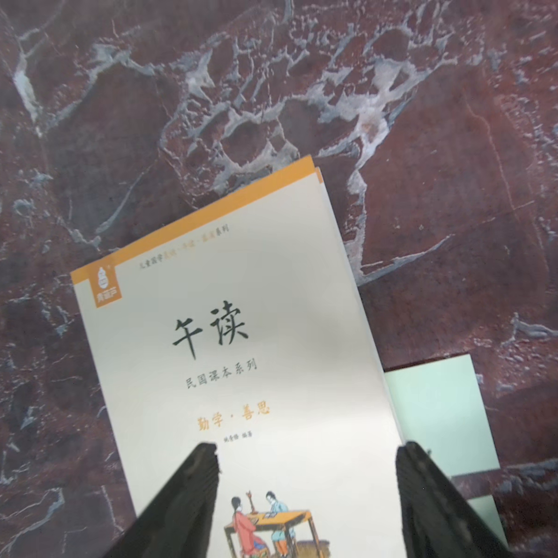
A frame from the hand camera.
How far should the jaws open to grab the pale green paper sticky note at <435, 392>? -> 4.0 centimeters
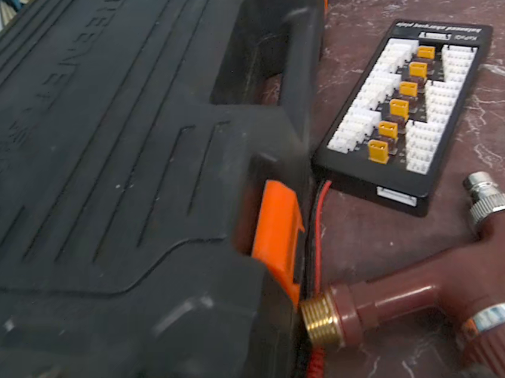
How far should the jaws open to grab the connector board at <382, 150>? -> 6.4 centimeters
